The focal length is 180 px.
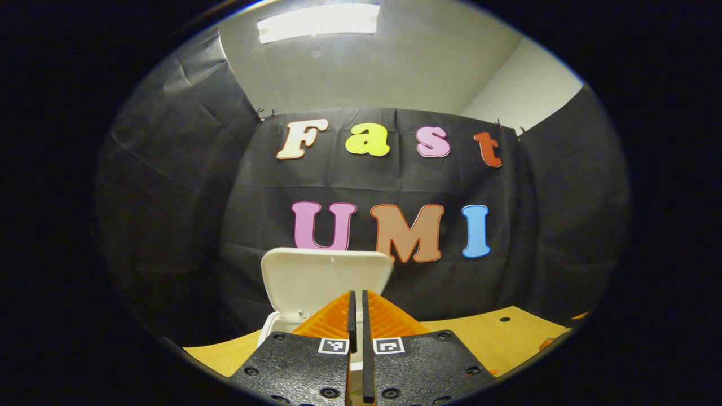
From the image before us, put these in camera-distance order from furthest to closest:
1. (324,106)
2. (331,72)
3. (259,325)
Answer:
(324,106)
(331,72)
(259,325)

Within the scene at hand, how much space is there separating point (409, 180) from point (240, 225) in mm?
861

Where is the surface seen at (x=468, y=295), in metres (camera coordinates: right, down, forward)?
(0.501, 0.484, 0.617)

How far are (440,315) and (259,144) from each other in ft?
4.623

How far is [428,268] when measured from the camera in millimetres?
671

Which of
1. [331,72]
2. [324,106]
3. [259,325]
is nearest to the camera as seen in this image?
[259,325]

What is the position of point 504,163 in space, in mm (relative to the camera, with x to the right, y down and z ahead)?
(783, -250, 717)

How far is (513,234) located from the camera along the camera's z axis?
1.963 ft

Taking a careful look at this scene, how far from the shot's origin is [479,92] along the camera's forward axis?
1.547 m

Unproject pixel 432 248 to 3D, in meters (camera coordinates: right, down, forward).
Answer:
(0.300, 0.209, 0.681)

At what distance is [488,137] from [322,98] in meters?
2.119

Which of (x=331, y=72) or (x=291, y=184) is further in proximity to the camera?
(x=331, y=72)

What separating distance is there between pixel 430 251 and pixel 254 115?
4.272ft

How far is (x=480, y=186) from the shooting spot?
2.400ft

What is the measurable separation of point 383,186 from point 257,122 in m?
0.937

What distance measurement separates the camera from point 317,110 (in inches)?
38.27

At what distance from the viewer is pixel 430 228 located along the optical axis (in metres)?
0.700

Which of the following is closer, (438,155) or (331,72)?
(438,155)

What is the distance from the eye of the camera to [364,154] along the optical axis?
830 mm

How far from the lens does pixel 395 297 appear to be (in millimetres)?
657

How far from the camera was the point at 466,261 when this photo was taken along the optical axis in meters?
0.654

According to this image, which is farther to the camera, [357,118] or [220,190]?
[357,118]

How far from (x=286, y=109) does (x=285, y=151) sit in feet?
6.169
